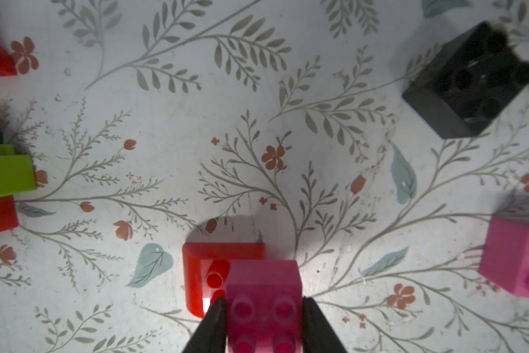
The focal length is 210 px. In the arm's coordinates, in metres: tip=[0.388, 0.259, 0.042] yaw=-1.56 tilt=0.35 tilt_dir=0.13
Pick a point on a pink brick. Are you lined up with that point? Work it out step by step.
Pink brick: pixel (264, 281)
Where the gripper would land: (268, 310)
Error right in the image ≈ -0.002 m
Error up in the image ≈ 0.016 m
Image right, in the arm's axes = (cos(yaw), sin(yaw)) = (cos(-1.56), sin(-1.56)) = (0.011, -1.000)
Image up, in the arm's axes = (-sin(yaw), cos(yaw)) = (1.000, 0.011)
Move = error right × image right + error up × image up = -0.002 × (0.011, -1.000) + 0.016 × (1.000, 0.011) = (0.016, 0.002) m
New position = tip + move = (0.388, 0.259) + (0.016, 0.002) = (0.404, 0.261) m
Distance to move = √(0.016² + 0.002²) = 0.016 m
Lined up (within 0.02 m)? 0.016 < 0.02, so yes
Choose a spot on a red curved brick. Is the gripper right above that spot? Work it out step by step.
Red curved brick: pixel (198, 275)
Where the gripper would land: (268, 310)
Error right in the image ≈ -0.039 m
Error up in the image ≈ 0.004 m
Image right, in the arm's axes = (cos(yaw), sin(yaw)) = (cos(-1.56), sin(-1.56)) = (0.011, -1.000)
Image up, in the arm's axes = (-sin(yaw), cos(yaw)) = (1.000, 0.011)
Move = error right × image right + error up × image up = -0.039 × (0.011, -1.000) + 0.004 × (1.000, 0.011) = (0.004, 0.039) m
New position = tip + move = (0.388, 0.259) + (0.004, 0.039) = (0.392, 0.298) m
Distance to move = √(0.004² + 0.039²) = 0.039 m
Lined up (within 0.02 m)? 0.039 ≥ 0.02, so no
